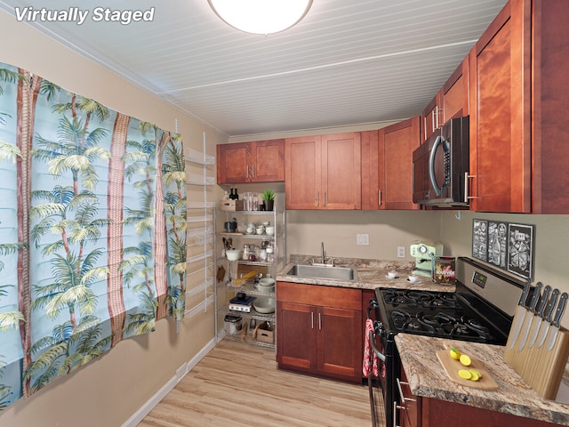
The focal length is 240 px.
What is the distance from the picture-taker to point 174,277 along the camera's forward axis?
78.9 inches

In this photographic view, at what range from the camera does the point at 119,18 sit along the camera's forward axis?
1.17 metres

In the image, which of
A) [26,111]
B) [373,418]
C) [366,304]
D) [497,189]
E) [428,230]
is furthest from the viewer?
[428,230]

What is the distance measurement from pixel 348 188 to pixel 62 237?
7.07 feet

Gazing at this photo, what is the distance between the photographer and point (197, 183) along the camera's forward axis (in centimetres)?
243

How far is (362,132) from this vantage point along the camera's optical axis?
93.6 inches

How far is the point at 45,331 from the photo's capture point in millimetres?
1205

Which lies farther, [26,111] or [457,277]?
[457,277]

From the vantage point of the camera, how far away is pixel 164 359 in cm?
202

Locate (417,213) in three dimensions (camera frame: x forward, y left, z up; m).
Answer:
(2.58, -1.40, 0.00)

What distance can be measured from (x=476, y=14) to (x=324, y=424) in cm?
260

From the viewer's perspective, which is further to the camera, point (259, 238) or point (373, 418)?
point (259, 238)

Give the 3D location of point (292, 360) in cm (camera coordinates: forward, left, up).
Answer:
(228, -7, -137)

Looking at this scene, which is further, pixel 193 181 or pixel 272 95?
pixel 193 181

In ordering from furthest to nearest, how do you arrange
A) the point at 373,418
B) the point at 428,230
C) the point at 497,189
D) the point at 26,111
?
the point at 428,230, the point at 373,418, the point at 26,111, the point at 497,189

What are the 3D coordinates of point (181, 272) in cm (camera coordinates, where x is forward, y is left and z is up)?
(206, 87, -50)

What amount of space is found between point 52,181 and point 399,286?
2.36 metres

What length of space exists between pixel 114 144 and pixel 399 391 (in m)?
2.15

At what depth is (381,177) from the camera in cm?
231

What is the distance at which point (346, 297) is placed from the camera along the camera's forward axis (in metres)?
2.11

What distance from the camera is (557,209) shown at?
0.77 meters

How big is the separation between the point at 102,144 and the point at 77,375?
134 cm

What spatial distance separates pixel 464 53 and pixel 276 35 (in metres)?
1.12
